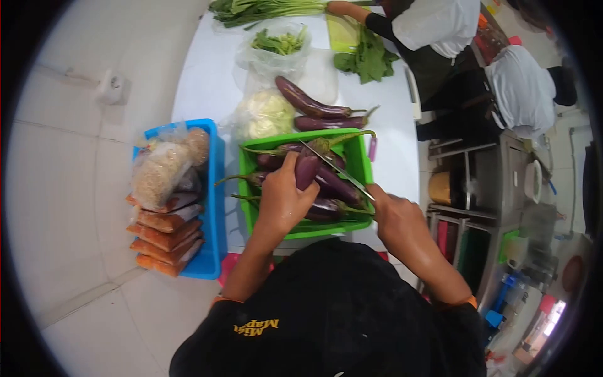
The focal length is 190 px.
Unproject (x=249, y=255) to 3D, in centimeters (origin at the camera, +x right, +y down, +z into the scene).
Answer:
(-9.2, 11.2, 31.1)

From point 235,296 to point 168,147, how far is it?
1.131 ft

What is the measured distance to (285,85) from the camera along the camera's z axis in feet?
1.536

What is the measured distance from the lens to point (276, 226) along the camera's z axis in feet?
0.981

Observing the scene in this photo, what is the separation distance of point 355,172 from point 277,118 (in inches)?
9.29

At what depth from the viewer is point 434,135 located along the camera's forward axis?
140.2 cm

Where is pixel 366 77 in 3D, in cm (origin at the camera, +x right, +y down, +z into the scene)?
(20.3, -36.2, 52.4)

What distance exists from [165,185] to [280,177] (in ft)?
0.806

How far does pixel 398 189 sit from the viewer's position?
1.721 ft

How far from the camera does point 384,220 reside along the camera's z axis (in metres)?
0.269

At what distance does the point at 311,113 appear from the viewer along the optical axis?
0.477 metres

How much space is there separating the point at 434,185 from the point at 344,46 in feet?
4.303

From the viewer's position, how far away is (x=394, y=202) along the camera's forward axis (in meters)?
0.266

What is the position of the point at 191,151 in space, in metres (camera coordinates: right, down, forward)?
(-0.249, -0.087, 0.373)

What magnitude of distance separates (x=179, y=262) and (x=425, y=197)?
1.693m

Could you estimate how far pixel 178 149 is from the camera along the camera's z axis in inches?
13.65

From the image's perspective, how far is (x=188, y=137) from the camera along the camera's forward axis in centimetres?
37.3

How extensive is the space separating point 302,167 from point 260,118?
0.693ft
